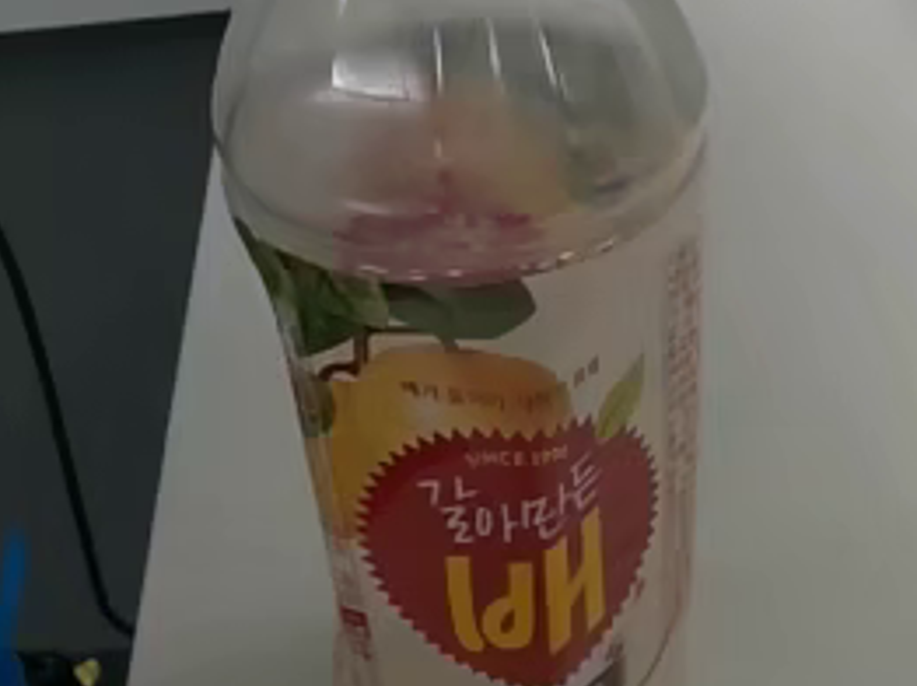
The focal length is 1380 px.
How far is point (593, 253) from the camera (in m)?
0.173
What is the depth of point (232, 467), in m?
0.334
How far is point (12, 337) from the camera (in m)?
1.555
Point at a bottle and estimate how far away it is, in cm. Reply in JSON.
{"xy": [467, 155], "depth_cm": 16.3}
